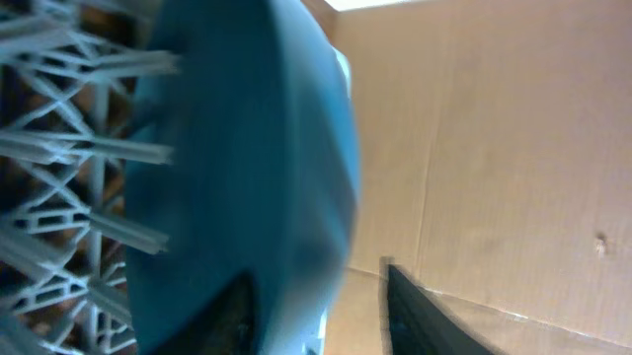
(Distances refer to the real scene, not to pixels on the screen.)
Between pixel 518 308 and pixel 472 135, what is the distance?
226mm

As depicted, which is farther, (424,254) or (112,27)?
(424,254)

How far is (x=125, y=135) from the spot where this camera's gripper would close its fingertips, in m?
0.203

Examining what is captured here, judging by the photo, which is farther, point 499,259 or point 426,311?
point 499,259

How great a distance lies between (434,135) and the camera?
44.6cm

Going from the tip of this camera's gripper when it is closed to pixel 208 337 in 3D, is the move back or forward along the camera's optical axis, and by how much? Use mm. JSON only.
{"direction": "back", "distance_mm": 35}

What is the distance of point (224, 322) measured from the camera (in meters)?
0.067

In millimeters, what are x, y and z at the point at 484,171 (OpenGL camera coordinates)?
(223, 6, -416)

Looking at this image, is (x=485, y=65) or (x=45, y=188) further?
(x=485, y=65)

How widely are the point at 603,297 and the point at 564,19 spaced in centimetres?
32.3

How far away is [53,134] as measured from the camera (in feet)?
0.655

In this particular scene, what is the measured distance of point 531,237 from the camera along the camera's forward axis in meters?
0.391

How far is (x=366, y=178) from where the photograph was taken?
1.624ft

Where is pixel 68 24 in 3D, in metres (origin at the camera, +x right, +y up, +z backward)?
(-0.153, 0.095, -0.198)

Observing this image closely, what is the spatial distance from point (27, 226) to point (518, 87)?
496mm

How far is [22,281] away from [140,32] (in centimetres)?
18.5

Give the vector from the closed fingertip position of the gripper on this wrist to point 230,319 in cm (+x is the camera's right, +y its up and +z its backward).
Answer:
(-1.8, 0.4, 2.5)

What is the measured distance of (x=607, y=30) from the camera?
353 millimetres

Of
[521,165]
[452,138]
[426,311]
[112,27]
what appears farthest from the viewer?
[452,138]

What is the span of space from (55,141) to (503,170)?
0.454m

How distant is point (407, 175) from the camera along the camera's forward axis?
0.465m

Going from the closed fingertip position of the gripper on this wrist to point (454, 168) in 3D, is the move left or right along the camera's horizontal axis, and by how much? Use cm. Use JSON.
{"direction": "right", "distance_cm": 19.3}

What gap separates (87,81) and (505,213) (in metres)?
0.453

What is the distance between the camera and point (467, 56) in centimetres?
42.5

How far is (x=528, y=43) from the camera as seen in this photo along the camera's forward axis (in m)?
0.389

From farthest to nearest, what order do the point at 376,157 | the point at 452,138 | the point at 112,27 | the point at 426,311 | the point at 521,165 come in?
the point at 376,157, the point at 452,138, the point at 521,165, the point at 112,27, the point at 426,311

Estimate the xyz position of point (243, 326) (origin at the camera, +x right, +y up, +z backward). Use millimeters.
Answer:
(-17, -38, -79)
